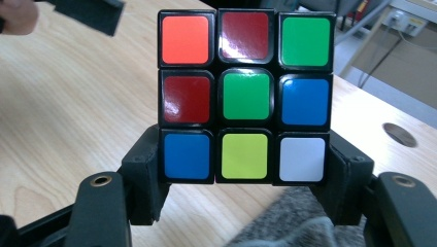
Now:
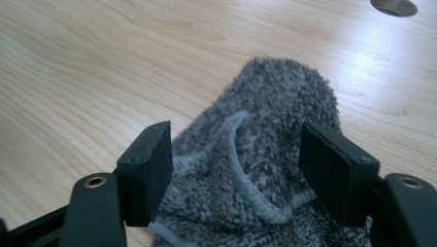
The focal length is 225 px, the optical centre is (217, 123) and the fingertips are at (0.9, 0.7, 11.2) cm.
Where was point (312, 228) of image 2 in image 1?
out of view
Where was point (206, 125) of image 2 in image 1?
[282, 215]
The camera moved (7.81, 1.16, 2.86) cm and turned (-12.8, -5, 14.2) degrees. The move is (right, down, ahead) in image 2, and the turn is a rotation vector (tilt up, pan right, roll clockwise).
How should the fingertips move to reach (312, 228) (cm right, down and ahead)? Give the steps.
In image 1: out of view, so can't triangulate
Depth ≈ 9.8 cm
Right of the camera = (x - centre x) × depth / focal length = (312 - 217) × 9.8 / 225 = 4.1 cm
Down from the camera = (y - centre y) × depth / focal length = (228 - 123) × 9.8 / 225 = 4.6 cm
Offset = (right, down, depth) - fingertips = (4.1, 4.6, 9.8) - (0.9, 0.7, 11.2) = (3.2, 3.9, -1.4) cm
Would closing now pinch that exact spot? no
